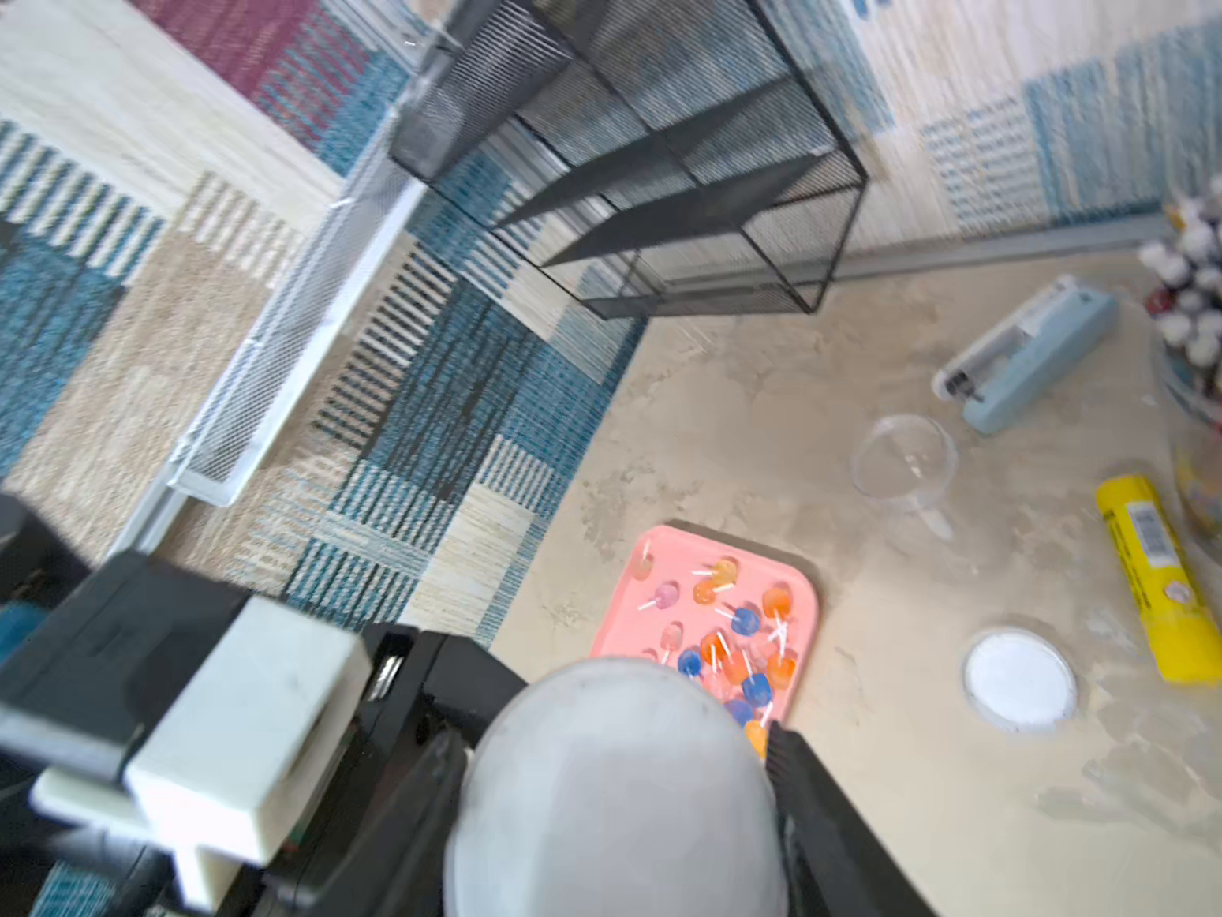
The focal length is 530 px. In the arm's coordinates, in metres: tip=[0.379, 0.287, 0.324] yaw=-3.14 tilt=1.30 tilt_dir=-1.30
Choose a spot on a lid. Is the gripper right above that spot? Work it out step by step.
Lid: pixel (606, 836)
Spot straight below the gripper: (620, 772)
Gap right in the picture ≈ 0.009 m, ignoring height (the point only appears left of the landing spot because of the viewpoint)
Gap up in the picture ≈ -0.012 m
Picture right, in the arm's axes = (cos(yaw), sin(yaw)) = (cos(-3.14), sin(-3.14)) = (-1.000, -0.002)
Picture up, in the arm's axes = (-sin(yaw), cos(yaw)) = (0.002, -1.000)
Move = gap right × picture right + gap up × picture up = 0.009 × (-1.000, -0.002) + (-0.012) × (0.002, -1.000) = (-0.009, 0.012) m
Target = tip + move = (0.379, 0.287) + (-0.009, 0.012) = (0.370, 0.299) m
Length of the move = √((-0.009)² + 0.012²) = 0.015 m
Lined up (within 0.02 m)? 0.015 < 0.02, so yes
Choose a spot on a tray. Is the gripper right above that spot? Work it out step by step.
Tray: pixel (689, 549)
Spot straight below the gripper: (620, 772)
Gap right in the picture ≈ -0.185 m, ignoring height (the point only appears right of the landing spot because of the viewpoint)
Gap up in the picture ≈ 0.268 m
Picture right, in the arm's axes = (cos(yaw), sin(yaw)) = (cos(-3.14), sin(-3.14)) = (-1.000, -0.002)
Picture up, in the arm's axes = (-sin(yaw), cos(yaw)) = (0.002, -1.000)
Move = gap right × picture right + gap up × picture up = -0.185 × (-1.000, -0.002) + 0.268 × (0.002, -1.000) = (0.186, -0.268) m
Target = tip + move = (0.379, 0.287) + (0.186, -0.268) = (0.565, 0.019) m
Length of the move = √(0.186² + (-0.268)²) = 0.326 m
Lined up (within 0.02 m)? 0.326 ≥ 0.02, so no
